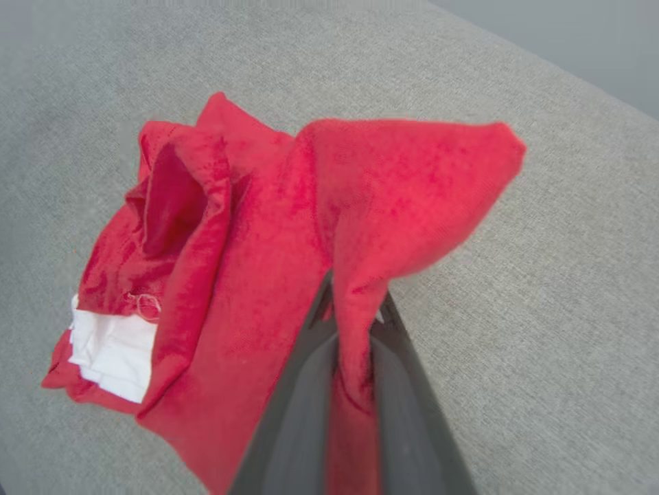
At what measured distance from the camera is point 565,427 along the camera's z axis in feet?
0.532

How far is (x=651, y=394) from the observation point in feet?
0.540

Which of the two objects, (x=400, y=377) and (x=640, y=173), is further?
(x=640, y=173)

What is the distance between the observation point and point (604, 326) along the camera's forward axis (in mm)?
179

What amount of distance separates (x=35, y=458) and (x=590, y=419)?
0.309 m

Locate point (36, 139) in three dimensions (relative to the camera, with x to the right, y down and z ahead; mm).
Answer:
(-235, -86, 266)

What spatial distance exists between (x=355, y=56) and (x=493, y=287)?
20.7 cm

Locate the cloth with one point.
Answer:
(285,234)

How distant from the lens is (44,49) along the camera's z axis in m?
0.307

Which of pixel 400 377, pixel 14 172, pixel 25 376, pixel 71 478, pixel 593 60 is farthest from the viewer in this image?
pixel 593 60

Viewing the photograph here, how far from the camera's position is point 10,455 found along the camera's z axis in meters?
0.197

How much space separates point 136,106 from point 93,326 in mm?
178

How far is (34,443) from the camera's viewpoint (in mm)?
196

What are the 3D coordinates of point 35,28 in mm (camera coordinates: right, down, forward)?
(-293, -217, 323)

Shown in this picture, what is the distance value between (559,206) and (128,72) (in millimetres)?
344

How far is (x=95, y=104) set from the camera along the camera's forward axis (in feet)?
0.884

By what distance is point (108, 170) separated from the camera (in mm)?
244

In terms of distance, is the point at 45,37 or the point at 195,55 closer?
the point at 195,55
